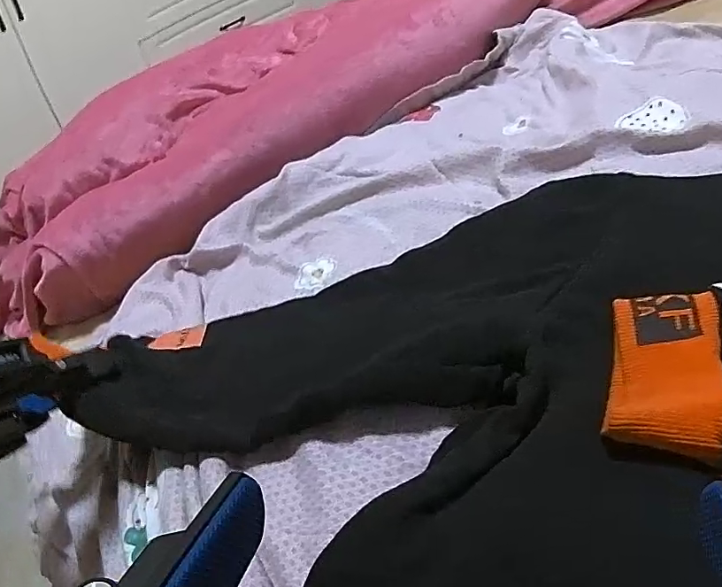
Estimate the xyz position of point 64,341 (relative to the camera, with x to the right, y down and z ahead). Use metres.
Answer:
(-0.310, 0.042, 0.498)

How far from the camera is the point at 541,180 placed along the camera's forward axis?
0.349 metres

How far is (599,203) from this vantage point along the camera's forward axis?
0.288m

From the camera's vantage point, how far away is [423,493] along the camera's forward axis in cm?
18.9

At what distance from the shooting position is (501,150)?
369 millimetres

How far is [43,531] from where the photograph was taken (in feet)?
0.997

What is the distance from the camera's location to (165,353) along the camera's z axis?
343 millimetres

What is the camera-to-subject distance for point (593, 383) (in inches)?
8.32

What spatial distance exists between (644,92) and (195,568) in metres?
0.468

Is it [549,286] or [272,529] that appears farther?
[549,286]

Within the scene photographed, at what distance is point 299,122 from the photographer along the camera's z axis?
1.766ft

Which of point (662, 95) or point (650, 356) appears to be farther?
point (662, 95)

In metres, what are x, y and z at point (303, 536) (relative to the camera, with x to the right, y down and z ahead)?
(-0.028, 0.100, 0.211)

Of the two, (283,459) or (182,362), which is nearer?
(283,459)

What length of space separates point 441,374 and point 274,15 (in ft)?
7.465

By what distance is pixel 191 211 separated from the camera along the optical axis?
0.500 meters

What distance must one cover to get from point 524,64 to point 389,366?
0.513 metres

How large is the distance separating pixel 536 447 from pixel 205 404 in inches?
7.18

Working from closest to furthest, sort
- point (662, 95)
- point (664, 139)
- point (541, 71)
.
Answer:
1. point (664, 139)
2. point (662, 95)
3. point (541, 71)

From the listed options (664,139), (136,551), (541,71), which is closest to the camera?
(136,551)

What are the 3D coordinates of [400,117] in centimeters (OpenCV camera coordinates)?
(3.8, -19.9, 59.1)

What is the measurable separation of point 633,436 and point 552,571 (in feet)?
0.201

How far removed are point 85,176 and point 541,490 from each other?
574 millimetres
